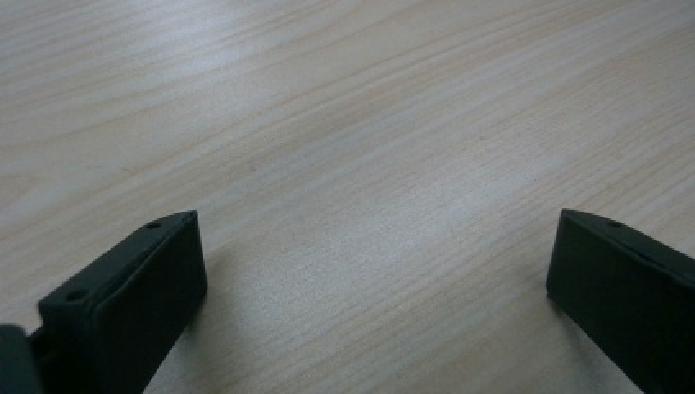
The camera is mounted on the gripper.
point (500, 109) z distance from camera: 127 millimetres.
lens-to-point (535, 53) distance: 142 millimetres.
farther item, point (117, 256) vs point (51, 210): Point (51, 210).
